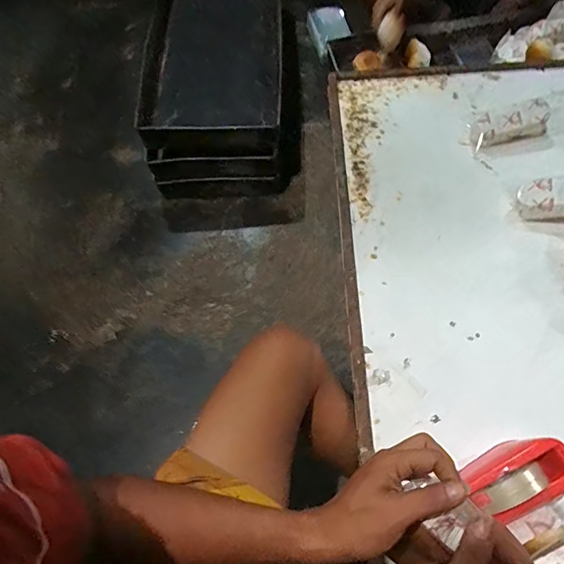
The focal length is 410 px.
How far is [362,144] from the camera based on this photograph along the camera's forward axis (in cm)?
89.2

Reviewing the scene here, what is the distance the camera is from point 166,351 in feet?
3.365

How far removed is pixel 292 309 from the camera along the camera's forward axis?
1053 millimetres

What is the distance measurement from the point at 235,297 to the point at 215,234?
0.230 metres

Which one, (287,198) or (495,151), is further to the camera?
(287,198)

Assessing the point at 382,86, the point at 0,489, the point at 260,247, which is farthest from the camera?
the point at 260,247

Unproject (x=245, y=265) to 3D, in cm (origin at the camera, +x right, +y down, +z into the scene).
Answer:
(-10.0, -4.3, 115.0)

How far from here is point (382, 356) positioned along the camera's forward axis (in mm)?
665

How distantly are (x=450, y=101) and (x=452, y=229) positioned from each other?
1.137 ft

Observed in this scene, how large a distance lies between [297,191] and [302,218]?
3.22 inches

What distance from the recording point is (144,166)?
1.199 meters

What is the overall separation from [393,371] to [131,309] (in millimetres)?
744

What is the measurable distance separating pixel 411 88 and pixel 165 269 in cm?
76.4

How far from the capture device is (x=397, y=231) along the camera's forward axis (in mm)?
791

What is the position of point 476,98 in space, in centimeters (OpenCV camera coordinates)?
(43.5, -40.8, 93.7)

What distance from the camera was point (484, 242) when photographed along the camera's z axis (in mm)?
762

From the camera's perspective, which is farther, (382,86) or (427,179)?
(382,86)

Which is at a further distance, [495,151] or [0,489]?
[495,151]

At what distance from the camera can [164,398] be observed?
1.028 metres

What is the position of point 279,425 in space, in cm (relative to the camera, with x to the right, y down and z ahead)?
(-0.4, 19.3, 54.2)

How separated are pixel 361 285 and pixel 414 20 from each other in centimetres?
105.2

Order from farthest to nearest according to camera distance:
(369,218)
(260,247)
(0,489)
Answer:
(260,247) → (369,218) → (0,489)

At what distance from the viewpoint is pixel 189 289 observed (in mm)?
1114
